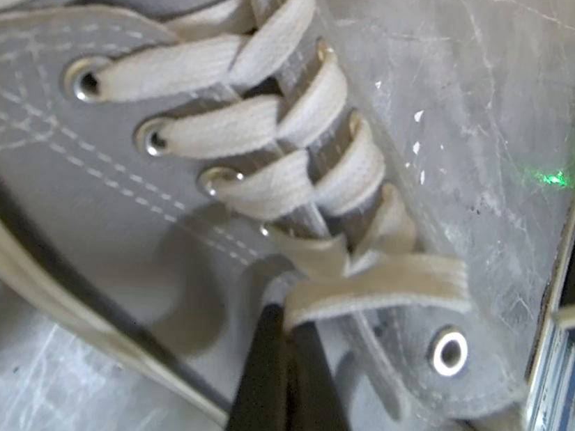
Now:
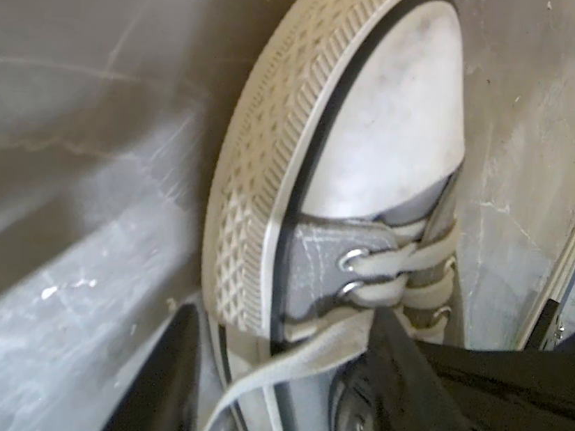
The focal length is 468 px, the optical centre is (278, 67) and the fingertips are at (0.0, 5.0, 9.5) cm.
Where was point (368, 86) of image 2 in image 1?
out of view
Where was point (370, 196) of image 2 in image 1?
out of view
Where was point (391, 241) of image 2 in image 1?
[148, 32]
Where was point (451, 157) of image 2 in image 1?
out of view
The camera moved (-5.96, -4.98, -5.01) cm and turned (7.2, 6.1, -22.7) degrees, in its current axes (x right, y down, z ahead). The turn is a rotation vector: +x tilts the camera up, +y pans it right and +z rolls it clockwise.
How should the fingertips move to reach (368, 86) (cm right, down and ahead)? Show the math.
Same point in image 1: out of view, so can't triangulate
Depth ~ 10.8 cm
Right of the camera = (x - centre x) * depth / focal length = (368 - 278) * 10.8 / 468 = 2.1 cm
Down from the camera = (y - centre y) * depth / focal length = (86 - 67) * 10.8 / 468 = 0.4 cm
Offset = (right, down, depth) - fingertips = (2.1, 0.4, 10.8) - (0.0, 5.0, 9.5) = (2.1, -4.6, 1.3) cm
Between the fingers? no
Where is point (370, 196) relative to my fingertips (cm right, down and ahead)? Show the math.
Same point in image 1: out of view, so can't triangulate
Depth ~ 11.5 cm
Right of the camera ~ 2.3 cm
Down from the camera ~ 3.0 cm
Offset = (right, down, depth) - fingertips = (2.3, 3.0, 11.5) - (0.0, 5.0, 9.5) = (2.3, -2.0, 2.0) cm
Between the fingers? no
